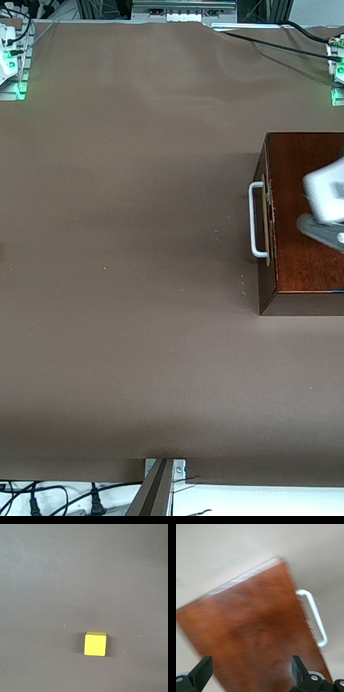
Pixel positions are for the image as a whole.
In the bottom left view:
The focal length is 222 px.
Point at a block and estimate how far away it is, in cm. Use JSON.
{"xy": [95, 644], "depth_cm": 52.0}
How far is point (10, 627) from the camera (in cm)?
57.0
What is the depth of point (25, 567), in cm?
54.5
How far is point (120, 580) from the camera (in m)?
0.547
